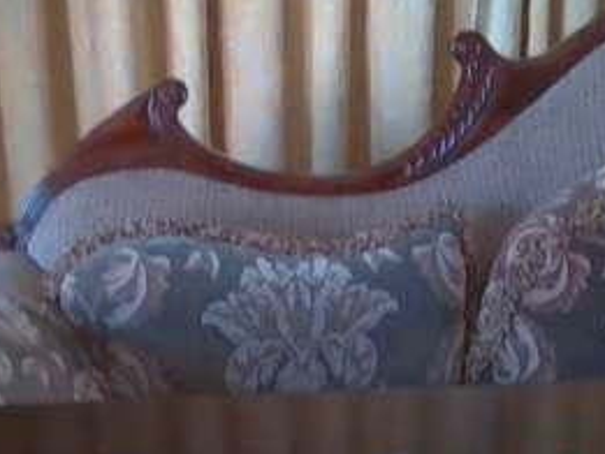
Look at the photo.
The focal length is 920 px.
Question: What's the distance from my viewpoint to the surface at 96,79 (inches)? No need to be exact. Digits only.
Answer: 86

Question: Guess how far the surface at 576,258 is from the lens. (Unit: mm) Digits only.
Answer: 1492

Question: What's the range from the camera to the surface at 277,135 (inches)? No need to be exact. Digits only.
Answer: 88

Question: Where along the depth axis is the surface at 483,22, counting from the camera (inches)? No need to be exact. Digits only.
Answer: 87

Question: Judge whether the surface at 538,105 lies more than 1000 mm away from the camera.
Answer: Yes

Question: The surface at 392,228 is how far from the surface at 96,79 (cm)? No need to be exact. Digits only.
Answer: 95

